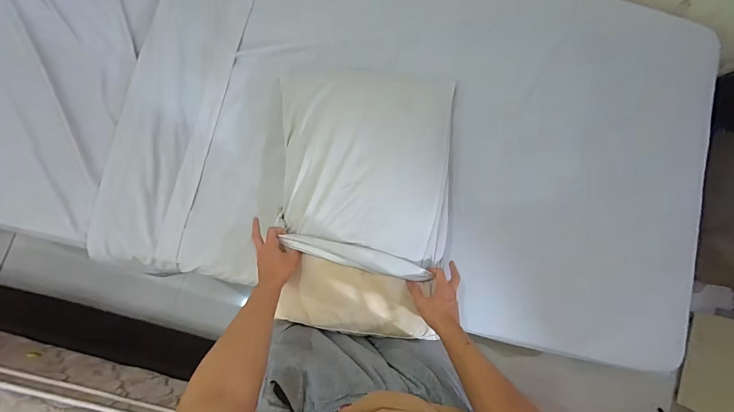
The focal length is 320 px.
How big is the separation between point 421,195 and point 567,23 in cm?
67.9

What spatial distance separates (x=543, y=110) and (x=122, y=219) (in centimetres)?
115.0

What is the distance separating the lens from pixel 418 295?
2.147 ft

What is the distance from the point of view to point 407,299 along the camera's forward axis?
652 millimetres

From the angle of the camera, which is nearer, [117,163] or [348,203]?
[348,203]

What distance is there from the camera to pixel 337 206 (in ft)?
2.186

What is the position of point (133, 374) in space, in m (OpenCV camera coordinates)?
(-0.660, 0.476, 0.897)

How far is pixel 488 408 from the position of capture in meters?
0.416

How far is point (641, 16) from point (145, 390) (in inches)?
64.40

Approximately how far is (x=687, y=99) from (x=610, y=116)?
19.8 centimetres

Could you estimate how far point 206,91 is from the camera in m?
0.801

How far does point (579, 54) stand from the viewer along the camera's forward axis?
2.861ft

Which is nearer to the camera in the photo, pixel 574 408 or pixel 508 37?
pixel 508 37

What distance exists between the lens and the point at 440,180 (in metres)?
0.711

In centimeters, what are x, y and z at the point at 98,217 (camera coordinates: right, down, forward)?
(-63.6, 2.7, 75.2)

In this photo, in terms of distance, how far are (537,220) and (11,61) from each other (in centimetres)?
148.4

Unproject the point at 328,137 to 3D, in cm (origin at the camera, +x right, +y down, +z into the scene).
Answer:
(-8.2, -14.9, 68.5)

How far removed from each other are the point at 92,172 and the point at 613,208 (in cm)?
138.5

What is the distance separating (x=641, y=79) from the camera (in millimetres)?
858

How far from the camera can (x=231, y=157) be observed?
0.807 meters

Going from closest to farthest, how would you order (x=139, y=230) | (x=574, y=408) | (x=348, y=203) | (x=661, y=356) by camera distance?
(x=348, y=203) < (x=139, y=230) < (x=661, y=356) < (x=574, y=408)

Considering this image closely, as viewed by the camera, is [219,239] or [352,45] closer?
[219,239]

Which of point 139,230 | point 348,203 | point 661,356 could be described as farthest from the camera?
point 661,356
